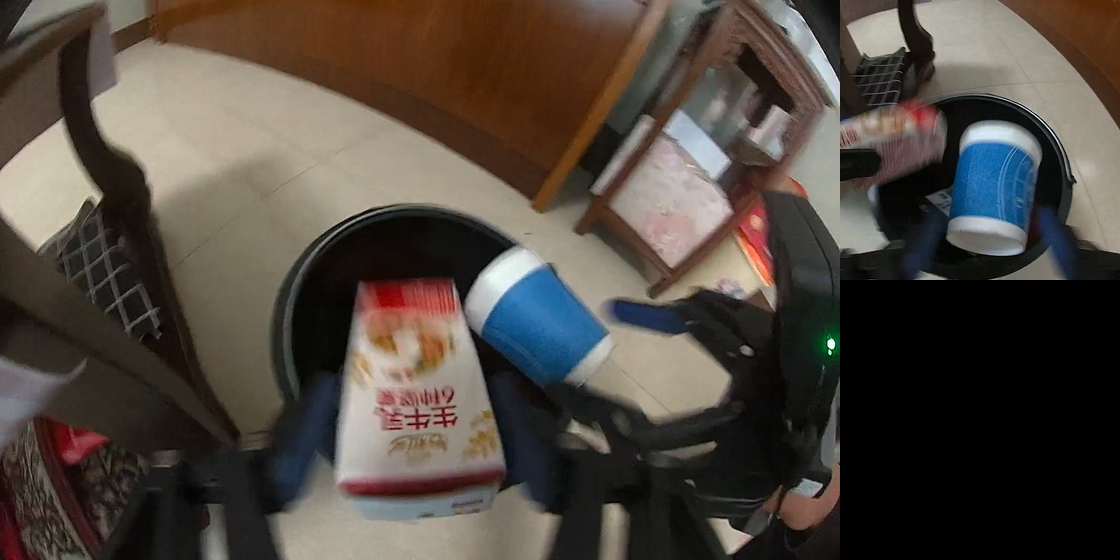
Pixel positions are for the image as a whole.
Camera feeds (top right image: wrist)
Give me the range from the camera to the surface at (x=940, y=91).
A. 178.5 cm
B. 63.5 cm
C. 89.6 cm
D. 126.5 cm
B
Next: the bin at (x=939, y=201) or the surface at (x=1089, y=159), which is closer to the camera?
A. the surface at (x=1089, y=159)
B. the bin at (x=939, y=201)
B
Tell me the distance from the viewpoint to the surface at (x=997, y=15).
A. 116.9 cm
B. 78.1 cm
A
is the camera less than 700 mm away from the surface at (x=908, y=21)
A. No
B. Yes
B
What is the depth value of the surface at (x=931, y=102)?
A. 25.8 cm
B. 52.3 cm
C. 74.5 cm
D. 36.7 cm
A
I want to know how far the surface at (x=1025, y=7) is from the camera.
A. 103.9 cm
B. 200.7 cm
A
